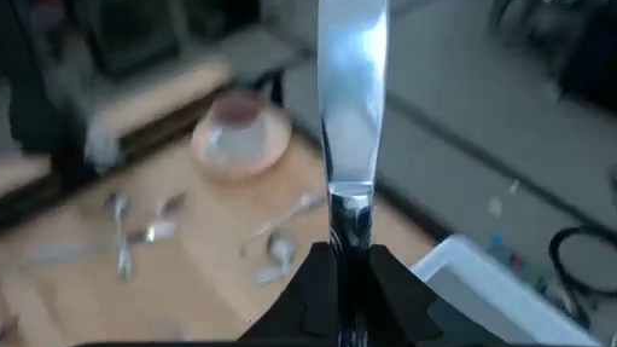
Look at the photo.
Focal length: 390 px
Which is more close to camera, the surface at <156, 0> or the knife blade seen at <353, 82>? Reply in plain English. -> Looking at the surface at <156, 0> and the knife blade seen at <353, 82>, the camera sits closer to the knife blade seen at <353, 82>.
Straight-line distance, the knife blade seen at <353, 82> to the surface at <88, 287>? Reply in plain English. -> A straight line from the knife blade seen at <353, 82> to the surface at <88, 287> would be 60.6cm long.
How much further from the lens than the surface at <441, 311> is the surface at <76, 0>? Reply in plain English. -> Seen from the camera, the surface at <76, 0> lies further off than the surface at <441, 311> by about 195.6cm.
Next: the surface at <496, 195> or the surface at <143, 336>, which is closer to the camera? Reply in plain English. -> Between the surface at <496, 195> and the surface at <143, 336>, the one closer to the camera is the surface at <143, 336>.
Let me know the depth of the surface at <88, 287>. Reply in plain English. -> The distance between the lens and the surface at <88, 287> is 56.5cm.
